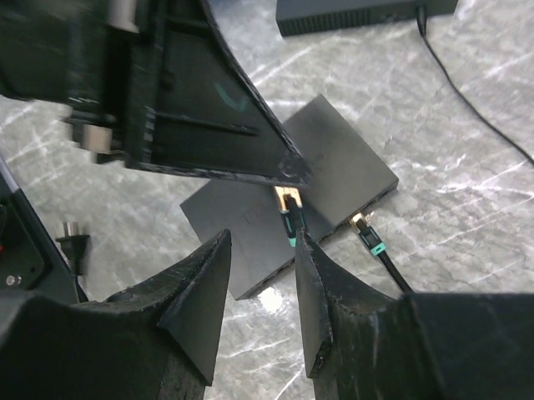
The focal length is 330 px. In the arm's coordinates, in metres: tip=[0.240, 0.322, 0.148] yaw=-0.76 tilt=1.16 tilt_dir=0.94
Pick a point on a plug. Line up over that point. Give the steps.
Plug: at (289, 208)
Going straight down, the gripper lands at: (315, 260)
Error right in the picture ≈ 0.007 m (measured parallel to the ground, though from here the point appears left of the landing spot)
Error up in the picture ≈ 0.019 m
Picture right, in the arm's axes = (cos(yaw), sin(yaw)) = (cos(-0.76), sin(-0.76)) = (0.725, -0.689)
Picture up, in the arm's axes = (-sin(yaw), cos(yaw)) = (0.689, 0.725)
Move = error right × picture right + error up × picture up = 0.007 × (0.725, -0.689) + 0.019 × (0.689, 0.725) = (0.018, 0.009) m
Target = tip + move = (0.240, 0.322) + (0.018, 0.009) = (0.258, 0.331) m
Distance to move = √(0.018² + 0.009²) = 0.02012 m
Lined up before the move (within 0.02 m)? 0.02012 ≥ 0.02, so no
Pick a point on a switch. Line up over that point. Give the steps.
Switch: at (334, 179)
Going straight down, the gripper lands at: (315, 260)
Error right in the picture ≈ 0.021 m
Error up in the picture ≈ 0.062 m
Picture right, in the arm's axes = (cos(yaw), sin(yaw)) = (cos(-0.76), sin(-0.76)) = (0.725, -0.689)
Picture up, in the arm's axes = (-sin(yaw), cos(yaw)) = (0.689, 0.725)
Move = error right × picture right + error up × picture up = 0.021 × (0.725, -0.689) + 0.062 × (0.689, 0.725) = (0.058, 0.030) m
Target = tip + move = (0.240, 0.322) + (0.058, 0.030) = (0.298, 0.352) m
Distance to move = √(0.058² + 0.030²) = 0.065 m
Lined up before the move (within 0.02 m)? 0.065 ≥ 0.02, so no
